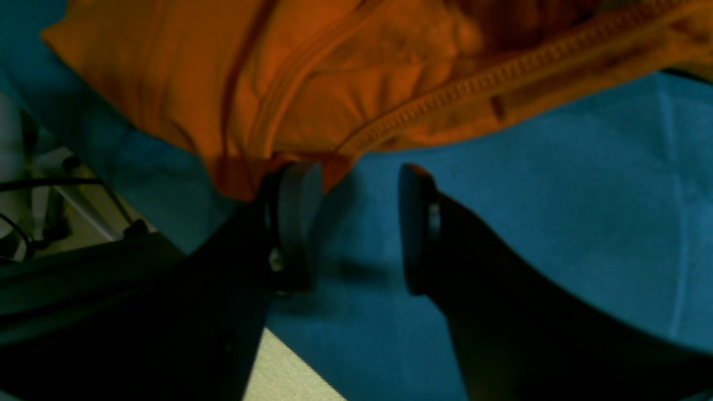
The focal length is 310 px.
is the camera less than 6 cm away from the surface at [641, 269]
no

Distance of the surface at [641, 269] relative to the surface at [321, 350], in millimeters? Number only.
140

